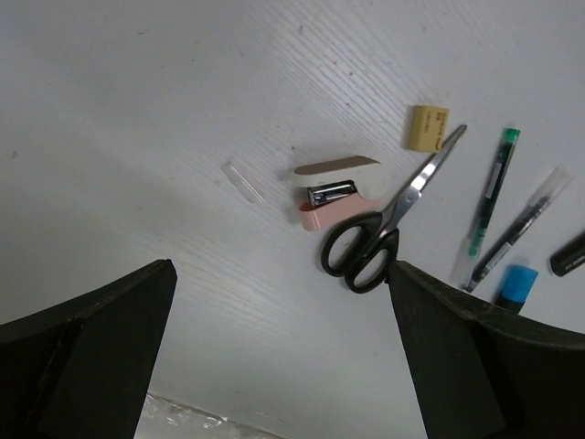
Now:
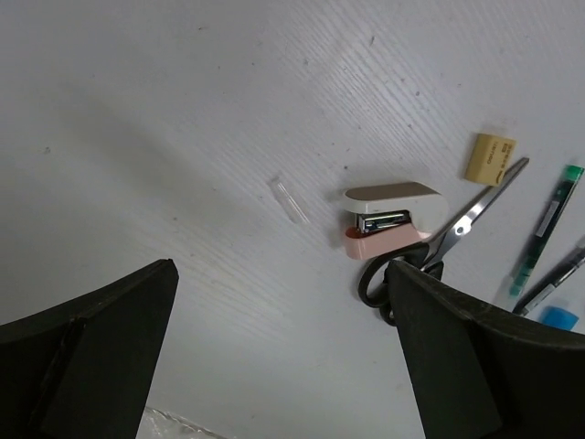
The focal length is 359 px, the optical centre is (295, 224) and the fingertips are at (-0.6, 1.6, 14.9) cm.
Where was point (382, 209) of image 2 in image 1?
[327, 181]
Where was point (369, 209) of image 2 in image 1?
[316, 182]
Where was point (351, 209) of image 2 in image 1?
[300, 185]
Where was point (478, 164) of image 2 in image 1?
[416, 133]
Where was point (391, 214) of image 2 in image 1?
[338, 185]
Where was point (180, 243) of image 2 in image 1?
[147, 230]
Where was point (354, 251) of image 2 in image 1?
[309, 223]
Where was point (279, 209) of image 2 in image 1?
[236, 191]
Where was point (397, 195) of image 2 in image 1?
[339, 167]
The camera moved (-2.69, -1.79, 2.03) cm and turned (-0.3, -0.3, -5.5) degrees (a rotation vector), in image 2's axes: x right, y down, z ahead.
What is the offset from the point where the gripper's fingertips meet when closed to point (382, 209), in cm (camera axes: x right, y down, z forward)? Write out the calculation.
In image 1: (327, 181)
Lens distortion: small
Corrected for the turn = (327, 181) rotated by (0.3, 0.3, 5.5) degrees = (333, 182)
Shift in x = 333 − 382 = -49 px
Pixels from centre = 333 − 295 = 38 px
Depth = (focal length × move right − pixels from centre × move ahead) / shift = (359 × (-2.69) − 38 × 2.03) / (-49) = (-965.71 − 77.14) / (-49) = -1042.85 / (-49) = 21.3 cm
Right of the camera = (x − centre x) × depth / focal length = (382 − 295) × 21.3 / 359 = 5.2 cm
Down from the camera = (y − centre y) × depth / focal length = (209 − 224) × 21.3 / 359 = -0.9 cm
From the fingertips = (right, down, depth) − fingertips = (5.2, -0.9, 21.3) − (-0.6, 1.6, 14.9) = (5.8, -2.5, 6.4) cm
Would the fingertips close on that exact spot? no
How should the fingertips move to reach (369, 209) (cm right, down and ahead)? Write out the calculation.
In image 1: (316, 182)
Lens distortion: small
Corrected for the turn = (316, 182) rotated by (0.3, 0.3, 5.5) degrees = (322, 182)
Shift in x = 322 − 369 = -47 px
Pixels from centre = 322 − 295 = 27 px
Depth = (focal length × move right − pixels from centre × move ahead) / shift = (359 × (-2.69) − 27 × 2.03) / (-47) = (-965.71 − 54.81) / (-47) = -1020.52 / (-47) = 21.7 cm
Right of the camera = (x − centre x) × depth / focal length = (369 − 295) × 21.7 / 359 = 4.5 cm
Down from the camera = (y − centre y) × depth / focal length = (209 − 224) × 21.7 / 359 = -0.9 cm
From the fingertips = (right, down, depth) − fingertips = (4.5, -0.9, 21.7) − (-0.6, 1.6, 14.9) = (5.1, -2.5, 6.8) cm
Would the fingertips close on that exact spot? no
